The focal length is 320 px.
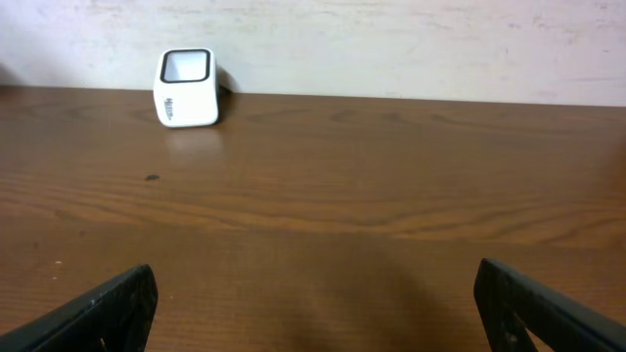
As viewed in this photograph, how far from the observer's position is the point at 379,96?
56.5cm

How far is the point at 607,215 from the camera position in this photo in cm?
33.1

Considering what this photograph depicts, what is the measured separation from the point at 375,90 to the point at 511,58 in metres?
0.221

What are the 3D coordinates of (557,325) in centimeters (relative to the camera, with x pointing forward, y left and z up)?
(6.6, -5.2, -3.2)

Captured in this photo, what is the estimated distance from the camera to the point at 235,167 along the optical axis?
0.393 meters

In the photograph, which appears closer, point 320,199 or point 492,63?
point 320,199

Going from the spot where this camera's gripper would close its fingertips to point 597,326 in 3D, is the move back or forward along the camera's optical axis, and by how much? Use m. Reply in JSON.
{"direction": "back", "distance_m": 0.035}

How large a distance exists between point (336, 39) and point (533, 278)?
41.9 centimetres

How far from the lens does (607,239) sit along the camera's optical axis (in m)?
0.304

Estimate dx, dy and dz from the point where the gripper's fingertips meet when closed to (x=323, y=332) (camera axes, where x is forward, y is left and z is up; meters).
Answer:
(0.133, -0.010, -0.079)

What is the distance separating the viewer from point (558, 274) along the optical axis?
0.889ft

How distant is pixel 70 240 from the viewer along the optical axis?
0.297 meters

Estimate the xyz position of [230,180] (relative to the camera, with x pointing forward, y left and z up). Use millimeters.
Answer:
(371, 93, -7)

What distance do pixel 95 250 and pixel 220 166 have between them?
0.159m

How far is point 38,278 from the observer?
0.863 feet

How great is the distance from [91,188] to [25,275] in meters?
0.117

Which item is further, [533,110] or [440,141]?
[533,110]

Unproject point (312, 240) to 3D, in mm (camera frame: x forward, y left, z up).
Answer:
(299, -2, -61)

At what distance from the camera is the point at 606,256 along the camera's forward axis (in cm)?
28.8

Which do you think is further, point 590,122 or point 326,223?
point 590,122

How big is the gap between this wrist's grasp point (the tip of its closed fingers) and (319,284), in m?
0.175

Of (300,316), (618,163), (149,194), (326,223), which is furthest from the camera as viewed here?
(618,163)

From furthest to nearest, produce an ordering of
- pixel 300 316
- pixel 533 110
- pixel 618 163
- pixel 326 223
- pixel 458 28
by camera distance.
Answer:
pixel 533 110 > pixel 458 28 > pixel 618 163 > pixel 326 223 > pixel 300 316

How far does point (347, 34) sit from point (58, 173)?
1.467 feet

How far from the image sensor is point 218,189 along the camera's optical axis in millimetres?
359

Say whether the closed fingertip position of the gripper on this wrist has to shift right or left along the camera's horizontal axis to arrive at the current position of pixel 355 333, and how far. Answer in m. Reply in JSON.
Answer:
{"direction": "right", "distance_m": 0.033}

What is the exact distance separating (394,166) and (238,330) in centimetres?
26.3
